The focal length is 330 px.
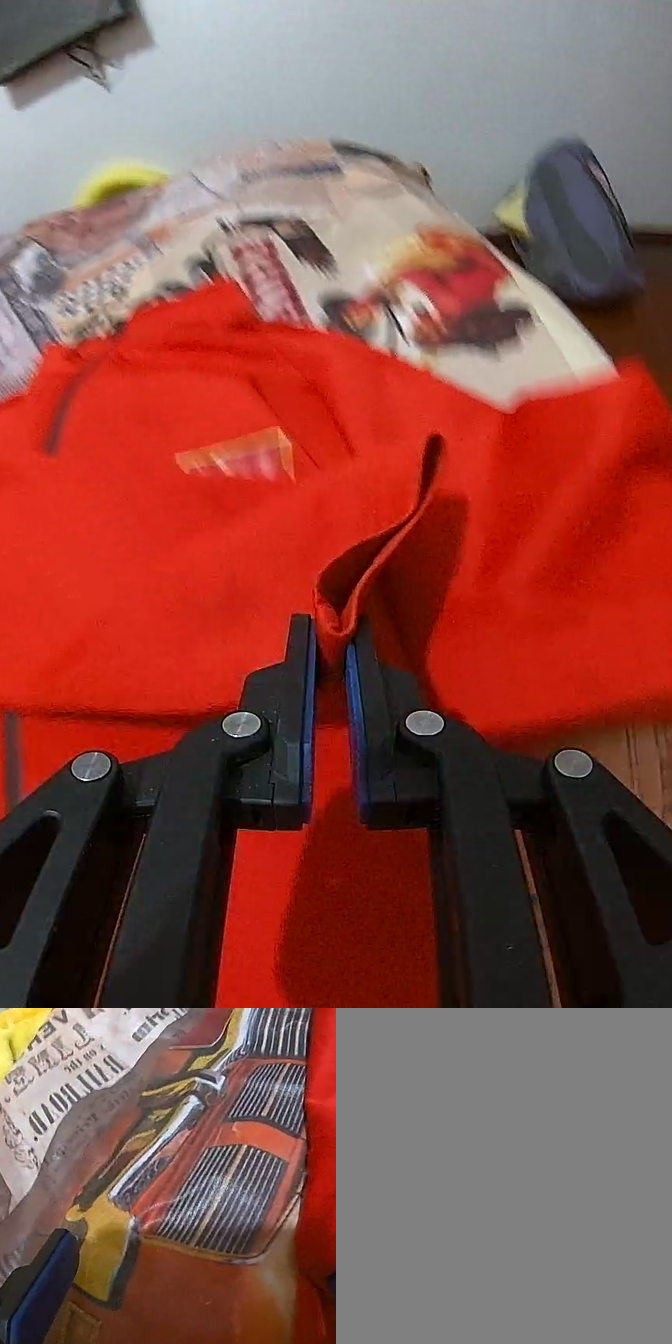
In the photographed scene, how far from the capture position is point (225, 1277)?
0.12 metres

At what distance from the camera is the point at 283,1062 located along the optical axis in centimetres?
15.9

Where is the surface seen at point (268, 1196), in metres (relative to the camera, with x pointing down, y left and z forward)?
(0.009, -0.041, 0.130)

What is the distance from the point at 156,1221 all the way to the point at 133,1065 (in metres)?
0.09

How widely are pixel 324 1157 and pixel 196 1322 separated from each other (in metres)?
0.08

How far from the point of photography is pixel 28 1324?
0.07 m

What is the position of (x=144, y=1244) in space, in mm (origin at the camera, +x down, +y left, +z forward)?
(27, 9, 128)

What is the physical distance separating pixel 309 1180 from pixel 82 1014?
6.35 inches

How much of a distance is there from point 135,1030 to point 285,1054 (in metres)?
0.09

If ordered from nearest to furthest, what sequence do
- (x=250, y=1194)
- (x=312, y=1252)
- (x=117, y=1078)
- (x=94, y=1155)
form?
(x=312, y=1252), (x=250, y=1194), (x=94, y=1155), (x=117, y=1078)

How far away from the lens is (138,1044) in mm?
181

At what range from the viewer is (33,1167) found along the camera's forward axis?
0.497ft

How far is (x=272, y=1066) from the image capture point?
160 mm

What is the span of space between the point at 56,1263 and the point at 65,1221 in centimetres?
4.5

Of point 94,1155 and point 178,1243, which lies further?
point 94,1155

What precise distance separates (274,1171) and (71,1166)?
0.09 meters

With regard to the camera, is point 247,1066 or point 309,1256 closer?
point 309,1256

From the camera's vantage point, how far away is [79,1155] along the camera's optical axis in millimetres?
153

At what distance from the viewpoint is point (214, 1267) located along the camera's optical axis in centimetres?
12.1

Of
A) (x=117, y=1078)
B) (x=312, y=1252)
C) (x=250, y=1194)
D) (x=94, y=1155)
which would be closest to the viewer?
(x=312, y=1252)

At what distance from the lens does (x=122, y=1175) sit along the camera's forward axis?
0.14 metres

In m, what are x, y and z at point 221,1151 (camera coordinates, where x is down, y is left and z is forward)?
(-0.011, -0.023, 0.142)

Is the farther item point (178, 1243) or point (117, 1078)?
point (117, 1078)
